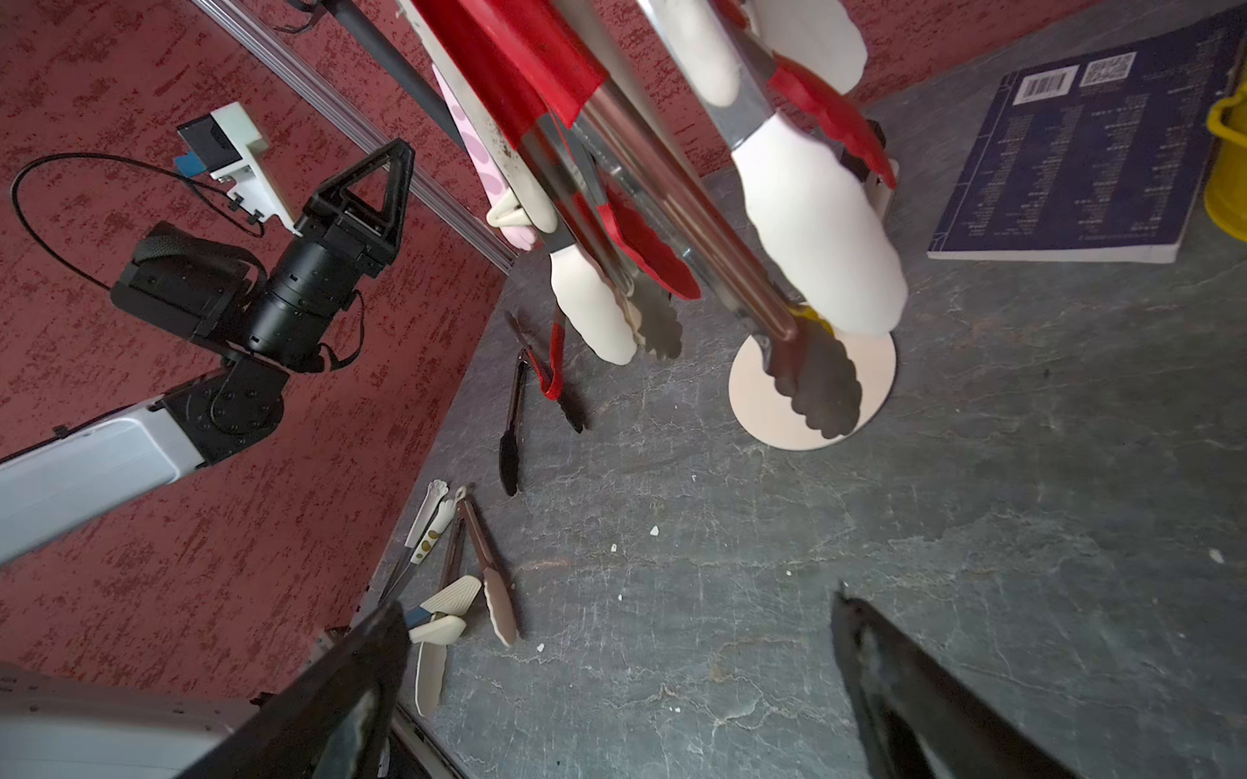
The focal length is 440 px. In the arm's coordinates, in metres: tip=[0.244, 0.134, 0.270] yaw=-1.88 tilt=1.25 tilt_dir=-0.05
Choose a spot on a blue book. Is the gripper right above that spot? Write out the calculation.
Blue book: pixel (1080, 182)
Going straight down, the gripper lands at: (895, 722)
Error right in the picture ≈ 0.230 m
Error up in the picture ≈ 0.281 m
Picture right, in the arm's axes = (cos(yaw), sin(yaw)) = (cos(-1.88), sin(-1.88)) = (-0.304, -0.953)
Picture up, in the arm's axes = (-sin(yaw), cos(yaw)) = (0.953, -0.304)
Move = error right · picture right + error up · picture up = 0.230 · (-0.304, -0.953) + 0.281 · (0.953, -0.304) = (0.198, -0.305) m
Target = tip + move = (0.244, 0.134) + (0.198, -0.305) = (0.442, -0.171) m
Length of the move = √(0.198² + (-0.305)²) = 0.364 m
Lined up (within 0.02 m)? 0.364 ≥ 0.02, so no
